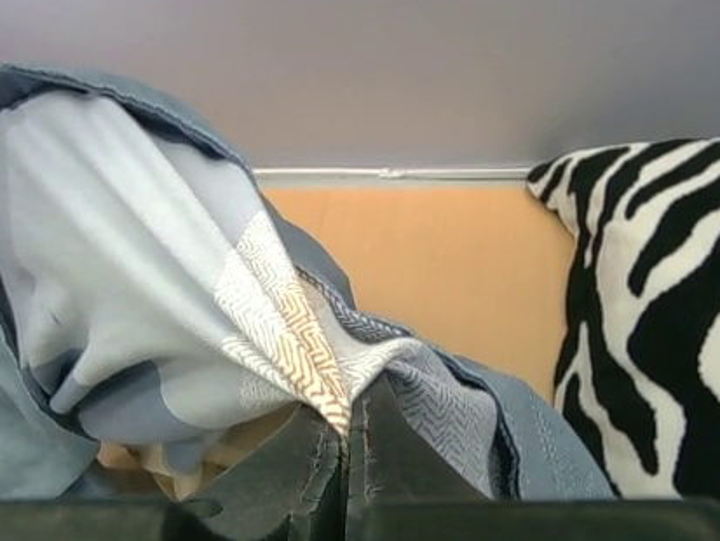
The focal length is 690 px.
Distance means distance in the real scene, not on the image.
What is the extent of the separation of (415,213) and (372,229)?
0.185 ft

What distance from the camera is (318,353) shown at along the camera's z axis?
0.442ft

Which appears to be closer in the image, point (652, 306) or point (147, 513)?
point (147, 513)

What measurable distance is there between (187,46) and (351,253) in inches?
11.71

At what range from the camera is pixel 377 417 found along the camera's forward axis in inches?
4.17

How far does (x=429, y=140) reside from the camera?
843 mm

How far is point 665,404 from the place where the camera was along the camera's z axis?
20.36 inches

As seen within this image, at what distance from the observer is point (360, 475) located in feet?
0.28

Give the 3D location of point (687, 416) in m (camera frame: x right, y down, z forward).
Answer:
(0.245, 0.109, 0.503)

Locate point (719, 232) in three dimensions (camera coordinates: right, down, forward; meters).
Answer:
(0.303, -0.032, 0.570)

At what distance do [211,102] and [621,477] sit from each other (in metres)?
0.62

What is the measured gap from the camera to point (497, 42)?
2.330 feet

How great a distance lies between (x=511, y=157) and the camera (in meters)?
0.85

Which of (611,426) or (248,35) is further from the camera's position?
(248,35)

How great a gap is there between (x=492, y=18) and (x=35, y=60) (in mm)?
538

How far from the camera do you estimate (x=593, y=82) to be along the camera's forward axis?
73.2cm

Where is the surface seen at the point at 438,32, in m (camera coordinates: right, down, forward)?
(0.081, -0.245, 0.712)

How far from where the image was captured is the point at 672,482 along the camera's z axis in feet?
1.58

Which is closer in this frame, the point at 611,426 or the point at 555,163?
the point at 611,426

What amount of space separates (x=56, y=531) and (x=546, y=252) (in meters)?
0.77

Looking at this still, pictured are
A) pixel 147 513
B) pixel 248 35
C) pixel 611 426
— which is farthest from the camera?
pixel 248 35

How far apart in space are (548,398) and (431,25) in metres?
0.39

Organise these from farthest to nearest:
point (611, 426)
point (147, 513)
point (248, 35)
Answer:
1. point (248, 35)
2. point (611, 426)
3. point (147, 513)
